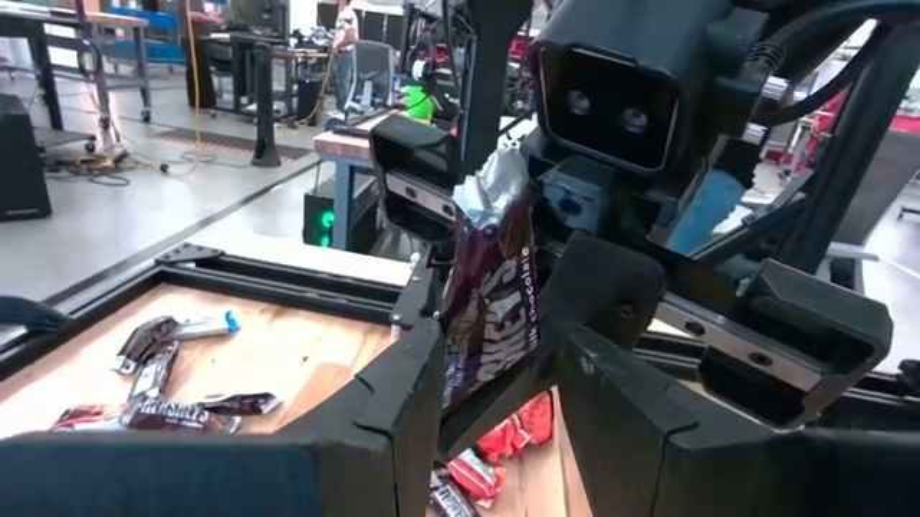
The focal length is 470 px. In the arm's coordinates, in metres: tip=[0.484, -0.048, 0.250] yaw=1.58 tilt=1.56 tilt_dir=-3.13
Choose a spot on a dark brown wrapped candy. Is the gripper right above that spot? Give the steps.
Dark brown wrapped candy: at (489, 310)
Where the gripper would land: below the picture
Error right in the picture ~ -0.005 m
Error up in the picture ~ 0.007 m
Picture right, in the arm's axes = (cos(yaw), sin(yaw)) = (cos(1.58), sin(1.58)) = (-0.009, 1.000)
Picture up, in the arm's axes = (-sin(yaw), cos(yaw)) = (-1.000, -0.009)
Move = error right * picture right + error up * picture up = -0.005 * (-0.009, 1.000) + 0.007 * (-1.000, -0.009) = (-0.007, -0.005) m
New position = tip + move = (0.484, -0.048) + (-0.007, -0.005) = (0.477, -0.053) m
Length of the move = sqrt((-0.007)**2 + (-0.005)**2) = 0.009 m
Lined up (within 0.02 m)? 0.009 < 0.02, so yes
